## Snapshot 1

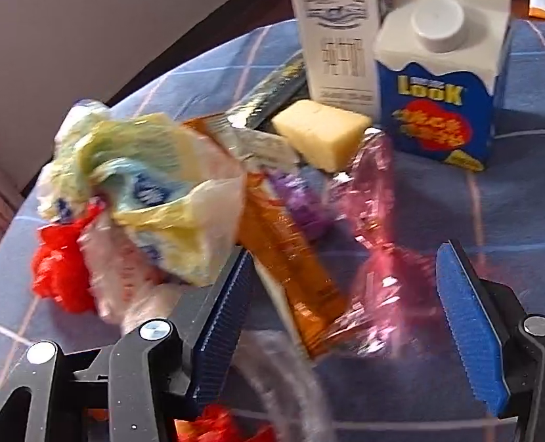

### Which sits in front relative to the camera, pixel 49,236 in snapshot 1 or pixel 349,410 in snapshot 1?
pixel 349,410 in snapshot 1

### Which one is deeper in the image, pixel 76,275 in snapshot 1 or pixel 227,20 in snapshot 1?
pixel 227,20 in snapshot 1

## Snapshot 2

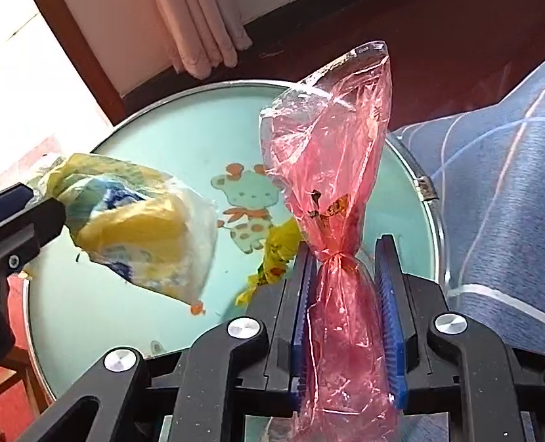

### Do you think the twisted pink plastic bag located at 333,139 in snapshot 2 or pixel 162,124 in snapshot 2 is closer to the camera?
the twisted pink plastic bag located at 333,139 in snapshot 2

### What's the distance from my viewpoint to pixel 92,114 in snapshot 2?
124.6 cm

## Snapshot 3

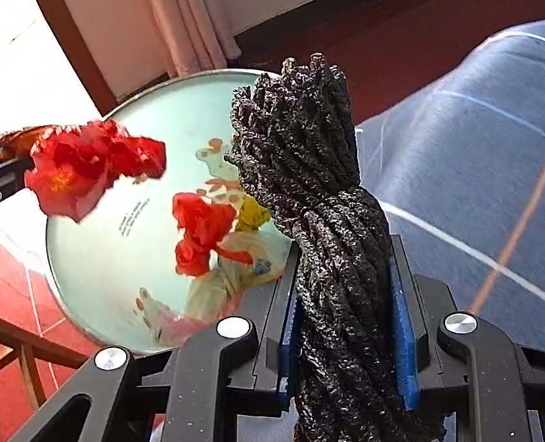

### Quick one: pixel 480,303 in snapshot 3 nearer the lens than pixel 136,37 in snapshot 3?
yes

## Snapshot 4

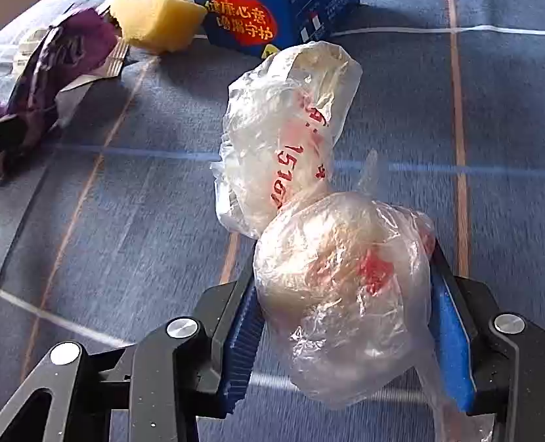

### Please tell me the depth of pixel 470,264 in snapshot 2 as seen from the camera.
14.8 cm

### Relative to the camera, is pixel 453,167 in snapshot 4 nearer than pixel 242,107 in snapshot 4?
no

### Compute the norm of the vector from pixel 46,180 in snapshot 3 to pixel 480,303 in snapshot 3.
19.1 cm

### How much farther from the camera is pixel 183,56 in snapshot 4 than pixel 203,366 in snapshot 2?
15.5 cm

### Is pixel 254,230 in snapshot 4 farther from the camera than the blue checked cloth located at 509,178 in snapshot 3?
no

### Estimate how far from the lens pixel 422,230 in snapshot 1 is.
21.4 cm

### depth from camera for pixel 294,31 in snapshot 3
126.8 cm

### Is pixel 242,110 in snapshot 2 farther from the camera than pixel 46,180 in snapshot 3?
yes

